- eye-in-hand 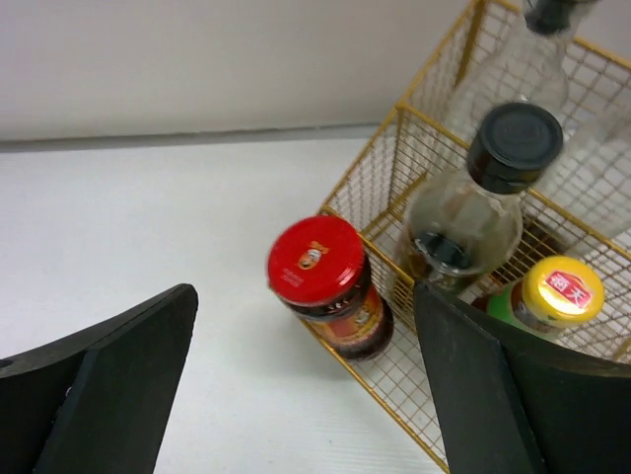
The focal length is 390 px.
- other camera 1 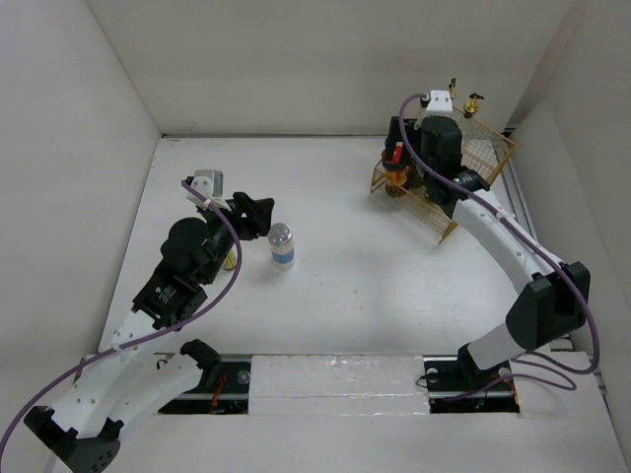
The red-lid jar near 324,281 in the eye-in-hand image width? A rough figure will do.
6cm

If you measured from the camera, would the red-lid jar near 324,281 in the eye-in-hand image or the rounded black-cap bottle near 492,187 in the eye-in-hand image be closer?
the rounded black-cap bottle

